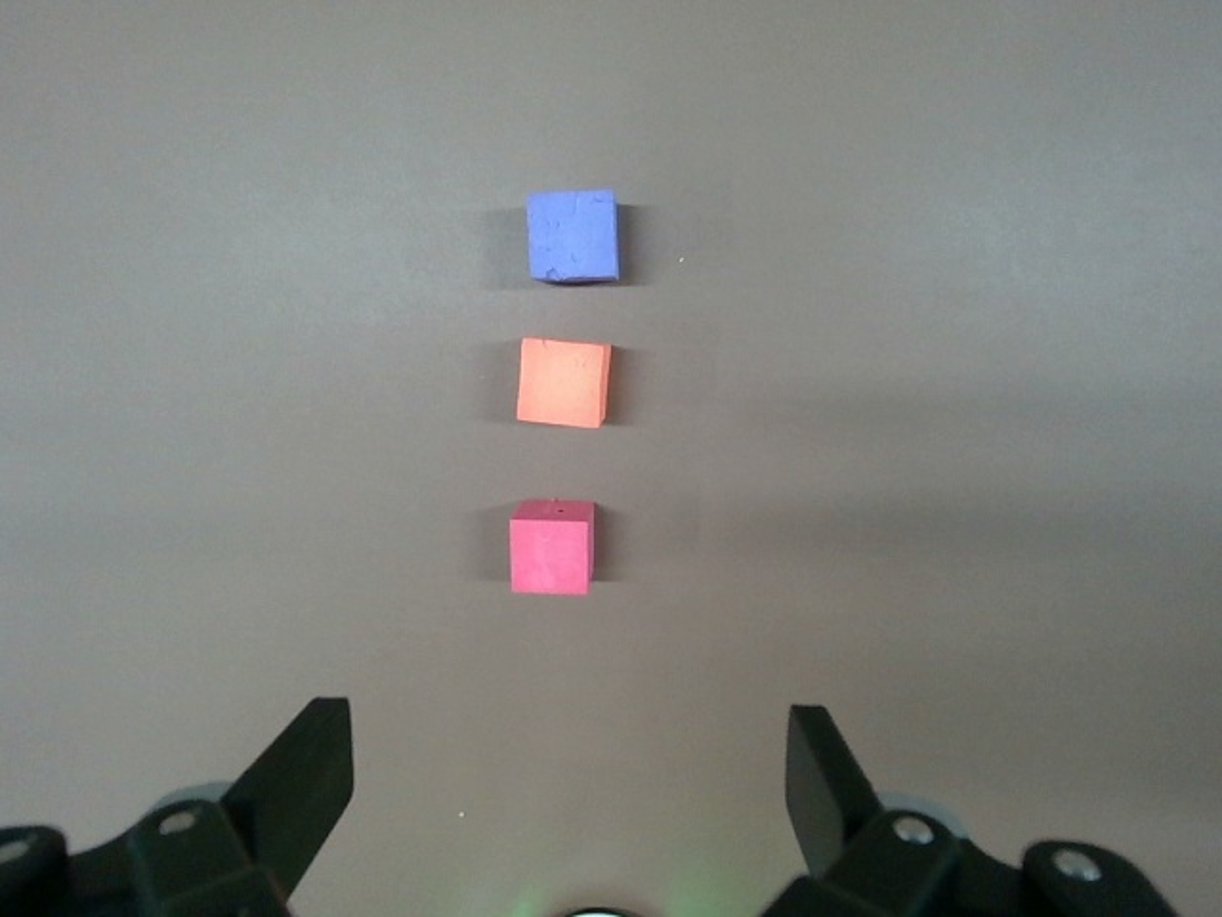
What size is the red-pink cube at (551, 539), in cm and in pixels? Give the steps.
Real span ≈ 7.4 cm
Opposite edges: (551, 501), (551, 595)
Span in the image = 595 − 501 = 94 px
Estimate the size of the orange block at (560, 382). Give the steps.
Real span ≈ 6.5 cm
Opposite edges: (519, 379), (608, 387)
Span in the image = √((608 − 519)² + (387 − 379)²) = 89 px
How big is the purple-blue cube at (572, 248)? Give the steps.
Real span ≈ 6.3 cm
Opposite edges: (571, 192), (574, 284)
Span in the image = √((574 − 571)² + (284 − 192)²) = 92 px
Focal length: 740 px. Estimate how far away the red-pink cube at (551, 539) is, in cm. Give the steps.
Distance = focal length × real span / span in the image = 740 × 7.4 / 94 = 58.3 cm
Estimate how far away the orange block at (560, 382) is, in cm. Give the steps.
Distance = focal length × real span / span in the image = 740 × 6.5 / 89 = 54.0 cm
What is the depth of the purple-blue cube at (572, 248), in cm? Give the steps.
Distance = focal length × real span / span in the image = 740 × 6.3 / 92 = 50.7 cm
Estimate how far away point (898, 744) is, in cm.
64.9
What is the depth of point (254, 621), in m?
0.66
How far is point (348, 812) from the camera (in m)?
0.69
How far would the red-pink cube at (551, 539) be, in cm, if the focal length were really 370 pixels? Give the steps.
Distance = focal length × real span / span in the image = 370 × 7.4 / 94 = 29.1 cm
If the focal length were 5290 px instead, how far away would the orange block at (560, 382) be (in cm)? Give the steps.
Distance = focal length × real span / span in the image = 5290 × 6.5 / 89 = 386.3 cm
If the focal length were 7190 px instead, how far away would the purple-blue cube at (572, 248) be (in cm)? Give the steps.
Distance = focal length × real span / span in the image = 7190 × 6.3 / 92 = 492.4 cm
